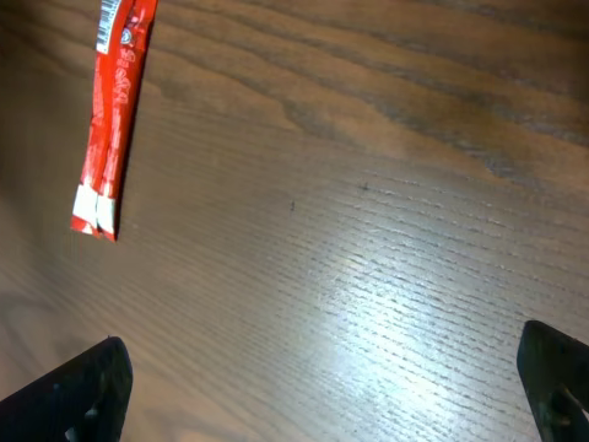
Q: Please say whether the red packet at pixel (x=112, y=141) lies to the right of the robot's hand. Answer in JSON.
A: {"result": false}
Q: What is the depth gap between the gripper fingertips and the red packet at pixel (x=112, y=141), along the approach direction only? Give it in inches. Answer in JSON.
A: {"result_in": 6.2}
